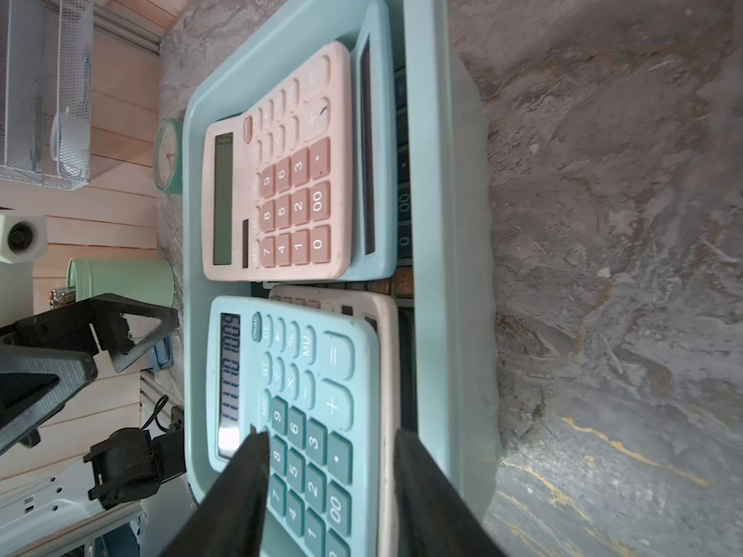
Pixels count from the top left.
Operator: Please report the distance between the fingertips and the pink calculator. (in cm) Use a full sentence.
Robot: Measured from the fingertips, the pink calculator is 16.7 centimeters away.
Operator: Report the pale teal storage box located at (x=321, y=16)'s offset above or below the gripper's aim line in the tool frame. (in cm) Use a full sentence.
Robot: The vertical component of the pale teal storage box's offset from the gripper axis, in the wrist image, is 12.3 centimeters up.
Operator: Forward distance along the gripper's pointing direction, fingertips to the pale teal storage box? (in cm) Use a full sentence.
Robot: To be level with the pale teal storage box, the gripper must still advance 14.9 centimeters.
